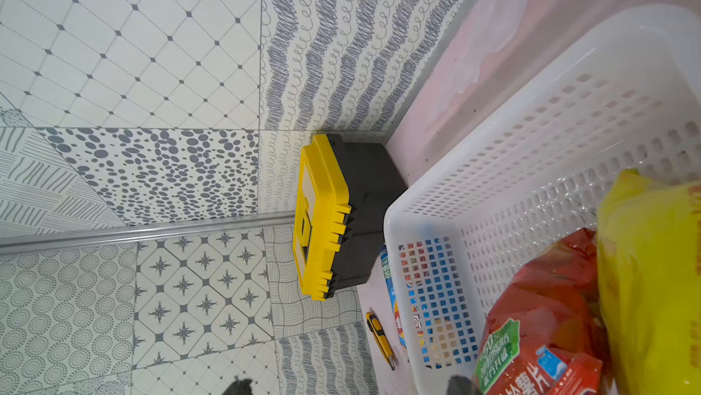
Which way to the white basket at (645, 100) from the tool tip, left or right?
Right
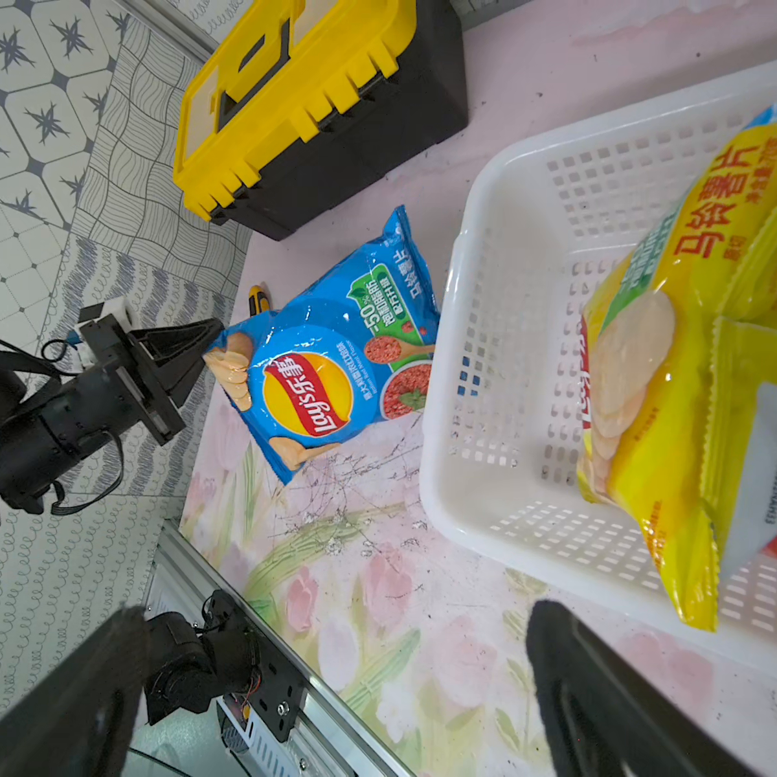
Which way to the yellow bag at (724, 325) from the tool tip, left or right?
Right
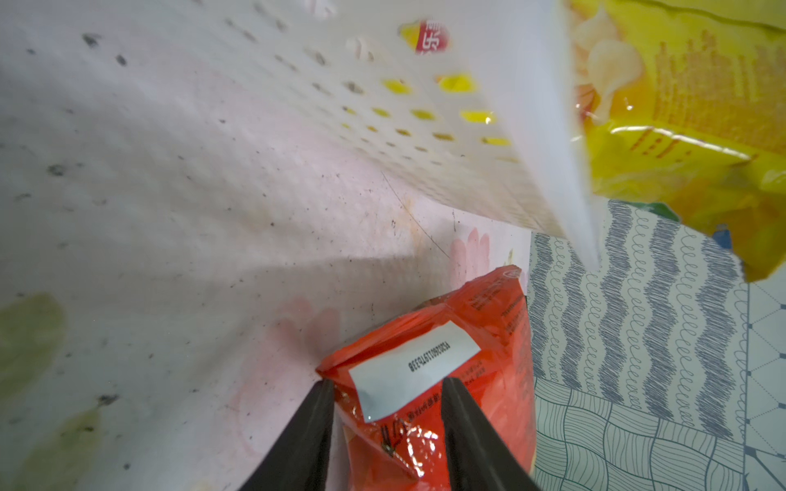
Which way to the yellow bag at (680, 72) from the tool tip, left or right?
Right
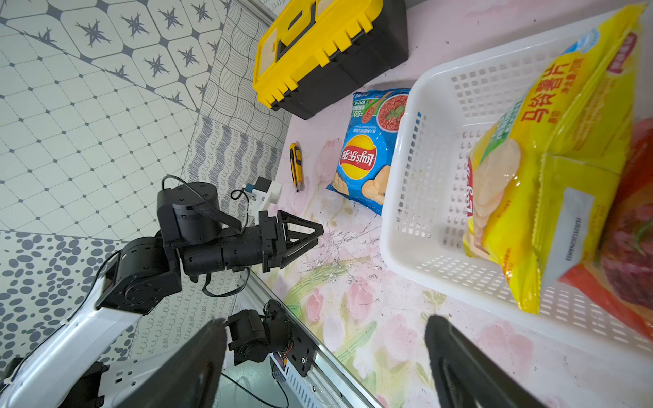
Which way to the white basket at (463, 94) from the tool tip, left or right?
Right
